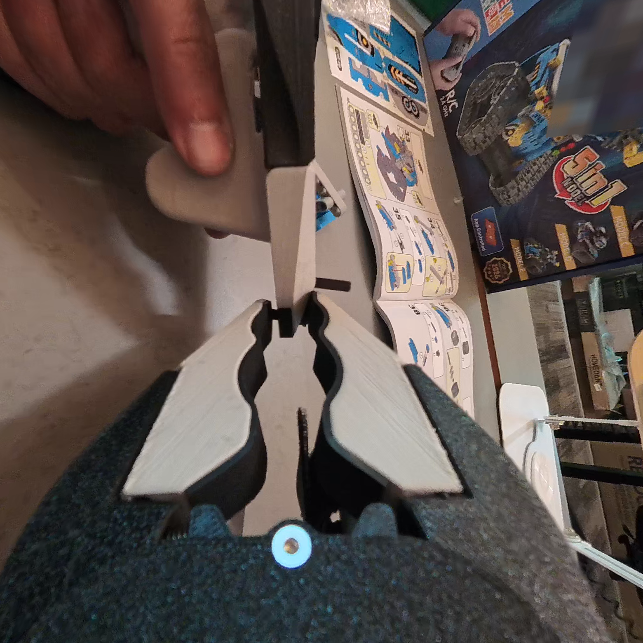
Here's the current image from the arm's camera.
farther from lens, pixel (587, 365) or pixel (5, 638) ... pixel (587, 365)
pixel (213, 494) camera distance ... 6.3 cm
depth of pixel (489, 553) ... 5.5 cm
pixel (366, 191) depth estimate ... 27.7 cm
